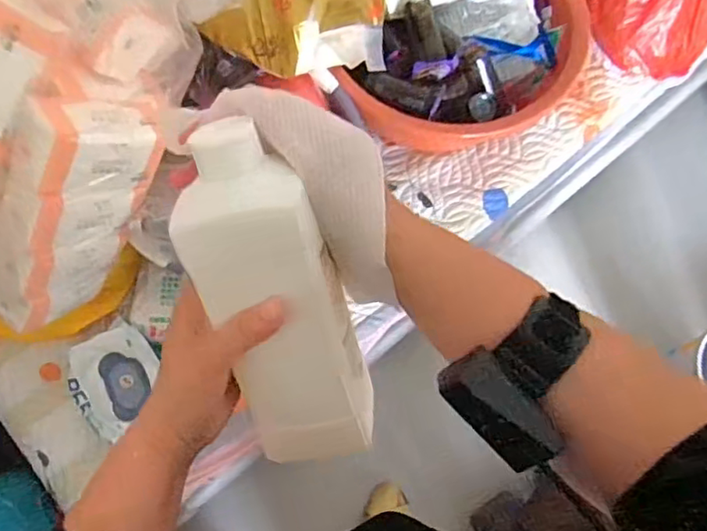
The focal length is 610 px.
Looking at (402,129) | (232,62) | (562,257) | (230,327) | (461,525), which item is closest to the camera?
(230,327)

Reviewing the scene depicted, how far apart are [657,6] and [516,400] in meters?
1.07

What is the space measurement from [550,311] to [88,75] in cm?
61.0

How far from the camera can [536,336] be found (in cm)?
34.5

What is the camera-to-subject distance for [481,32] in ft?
3.46

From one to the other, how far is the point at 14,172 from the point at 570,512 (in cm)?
65.1

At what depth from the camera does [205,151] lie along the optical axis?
1.127ft

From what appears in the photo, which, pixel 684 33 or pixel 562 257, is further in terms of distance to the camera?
pixel 562 257

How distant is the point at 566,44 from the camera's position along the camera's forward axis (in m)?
1.09

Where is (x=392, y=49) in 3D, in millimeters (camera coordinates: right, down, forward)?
(55, -347, 1028)

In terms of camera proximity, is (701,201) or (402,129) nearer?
(402,129)

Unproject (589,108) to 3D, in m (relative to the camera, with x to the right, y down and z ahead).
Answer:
(0.427, -0.285, 1.200)

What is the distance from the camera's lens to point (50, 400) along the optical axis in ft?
3.00

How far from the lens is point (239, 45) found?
86.9cm

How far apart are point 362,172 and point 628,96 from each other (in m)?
1.07

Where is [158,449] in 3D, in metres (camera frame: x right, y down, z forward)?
(-0.126, 0.118, 0.370)

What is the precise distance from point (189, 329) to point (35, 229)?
452 mm

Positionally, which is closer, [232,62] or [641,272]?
[232,62]

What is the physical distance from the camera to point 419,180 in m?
1.09

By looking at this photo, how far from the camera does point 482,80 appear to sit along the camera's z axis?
1001 mm

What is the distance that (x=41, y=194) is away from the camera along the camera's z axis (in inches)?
27.04

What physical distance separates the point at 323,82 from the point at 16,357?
0.65 m

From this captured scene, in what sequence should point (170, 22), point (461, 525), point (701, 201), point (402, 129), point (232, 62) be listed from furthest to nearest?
point (701, 201), point (461, 525), point (402, 129), point (232, 62), point (170, 22)
